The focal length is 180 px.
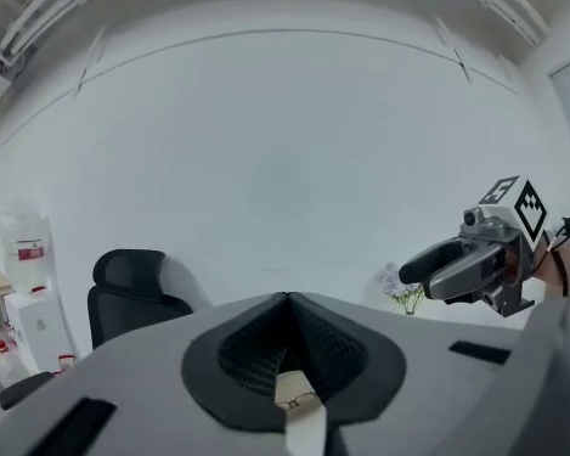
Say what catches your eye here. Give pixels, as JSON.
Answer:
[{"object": "glasses", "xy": [293, 392]}]

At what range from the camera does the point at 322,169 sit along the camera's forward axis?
2.045ft

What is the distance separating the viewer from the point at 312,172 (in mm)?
624

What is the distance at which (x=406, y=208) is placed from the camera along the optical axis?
24.98 inches

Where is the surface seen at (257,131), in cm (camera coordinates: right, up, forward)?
(-10.5, 35.2, 61.2)

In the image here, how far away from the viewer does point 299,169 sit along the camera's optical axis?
0.623 meters

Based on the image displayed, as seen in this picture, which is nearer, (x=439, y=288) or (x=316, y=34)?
(x=439, y=288)

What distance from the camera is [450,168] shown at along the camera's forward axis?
620 mm

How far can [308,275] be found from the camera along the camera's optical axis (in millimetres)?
652

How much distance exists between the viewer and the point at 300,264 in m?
0.649

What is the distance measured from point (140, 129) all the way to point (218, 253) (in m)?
0.644

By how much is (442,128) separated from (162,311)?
53.34 inches

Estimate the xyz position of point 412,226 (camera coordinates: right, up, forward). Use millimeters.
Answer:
(504, -7, 640)

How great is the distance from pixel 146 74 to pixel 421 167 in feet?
4.437

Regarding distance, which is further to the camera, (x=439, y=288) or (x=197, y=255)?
(x=197, y=255)

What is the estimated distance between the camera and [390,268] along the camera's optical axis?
0.625 m

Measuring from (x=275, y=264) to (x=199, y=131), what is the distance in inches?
22.75
